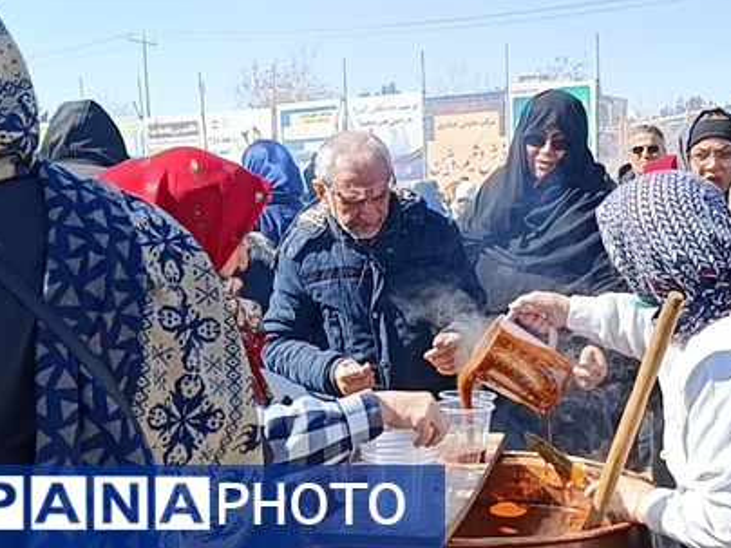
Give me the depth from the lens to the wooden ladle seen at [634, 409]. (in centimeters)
About 240.1 centimeters.

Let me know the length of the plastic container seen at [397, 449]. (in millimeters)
About 131 millimeters.

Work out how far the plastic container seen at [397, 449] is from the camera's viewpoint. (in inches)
About 104.4 inches.

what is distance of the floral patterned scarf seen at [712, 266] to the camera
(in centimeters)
About 240.2 centimeters.

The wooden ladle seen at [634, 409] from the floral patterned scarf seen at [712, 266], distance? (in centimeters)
About 24.8 centimeters.

